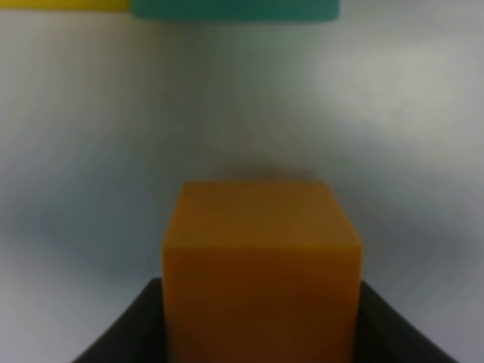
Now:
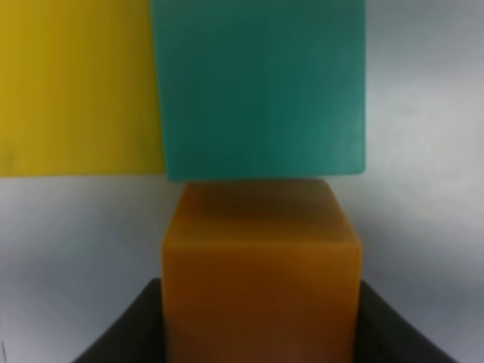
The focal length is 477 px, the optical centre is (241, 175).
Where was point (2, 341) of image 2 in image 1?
out of view
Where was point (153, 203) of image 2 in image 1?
[123, 79]
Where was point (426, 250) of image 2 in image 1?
[391, 140]
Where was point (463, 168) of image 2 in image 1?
[435, 57]
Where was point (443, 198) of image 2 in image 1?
[413, 88]
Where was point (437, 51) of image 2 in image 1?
out of view
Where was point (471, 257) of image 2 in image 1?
[434, 148]
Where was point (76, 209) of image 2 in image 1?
[43, 81]
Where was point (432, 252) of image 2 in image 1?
[397, 142]
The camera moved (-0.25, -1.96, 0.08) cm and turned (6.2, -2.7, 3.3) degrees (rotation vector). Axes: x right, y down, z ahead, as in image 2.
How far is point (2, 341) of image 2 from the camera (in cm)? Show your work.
Same point in image 1: out of view, so can't triangulate
Depth by eye ≈ 17.0 cm
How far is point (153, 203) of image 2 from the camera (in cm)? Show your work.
Same point in image 1: (123, 79)
Lens distortion: small
With the camera's turn undone = (123, 79) rotated by (-6.2, 2.7, -3.3) degrees = (144, 139)
Disparity in y = 139 − 203 = -64 px
Pixels from centre = 139 − 175 = -36 px
Depth = (focal length × move down − pixels from centre × move ahead) ÷ disparity = (477 × (-1.96) − (-36) × 0.08) ÷ (-64) = (-934.92 − (-2.88)) ÷ (-64) = -932.04 ÷ (-64) = 14.6 cm
